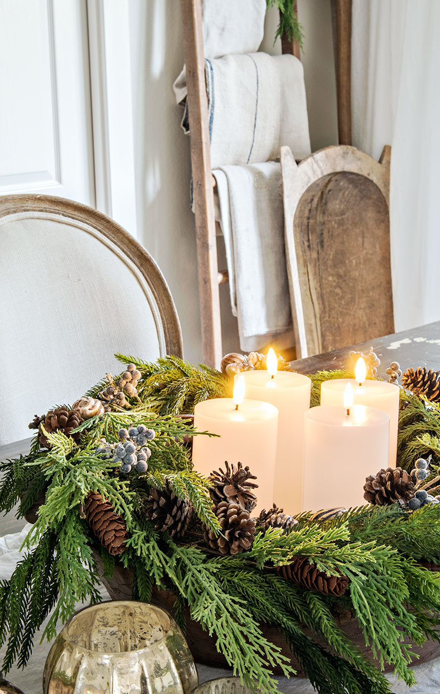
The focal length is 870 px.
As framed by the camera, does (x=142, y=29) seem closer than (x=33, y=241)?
No

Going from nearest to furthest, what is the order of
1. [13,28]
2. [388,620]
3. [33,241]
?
[388,620], [33,241], [13,28]

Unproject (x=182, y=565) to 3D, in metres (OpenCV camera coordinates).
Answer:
(-0.02, 0.13, 0.50)

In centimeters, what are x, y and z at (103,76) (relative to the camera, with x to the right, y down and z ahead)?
(-28, -65, 211)

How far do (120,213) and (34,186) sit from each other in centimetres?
22

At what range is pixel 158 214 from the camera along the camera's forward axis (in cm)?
234

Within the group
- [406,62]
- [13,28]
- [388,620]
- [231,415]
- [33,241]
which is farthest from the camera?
[406,62]

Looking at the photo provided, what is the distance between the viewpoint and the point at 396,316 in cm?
257

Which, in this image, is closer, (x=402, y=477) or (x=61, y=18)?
(x=402, y=477)

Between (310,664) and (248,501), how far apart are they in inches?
3.9

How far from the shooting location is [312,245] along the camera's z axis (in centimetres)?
250

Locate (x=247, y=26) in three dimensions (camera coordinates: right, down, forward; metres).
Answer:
(0.08, -0.86, 2.34)

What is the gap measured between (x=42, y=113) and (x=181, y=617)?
178cm

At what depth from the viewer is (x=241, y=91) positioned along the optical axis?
2313 mm

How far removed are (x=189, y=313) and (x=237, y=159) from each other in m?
0.45

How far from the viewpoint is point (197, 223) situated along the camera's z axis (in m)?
2.27

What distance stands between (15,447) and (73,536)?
19.2 inches

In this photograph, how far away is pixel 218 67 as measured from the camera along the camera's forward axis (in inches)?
88.9

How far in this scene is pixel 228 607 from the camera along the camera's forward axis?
0.46 m

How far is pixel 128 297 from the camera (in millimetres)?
1212

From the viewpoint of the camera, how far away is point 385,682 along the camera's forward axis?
450 mm

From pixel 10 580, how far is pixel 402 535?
0.75 ft

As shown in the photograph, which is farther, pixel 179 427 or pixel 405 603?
pixel 179 427
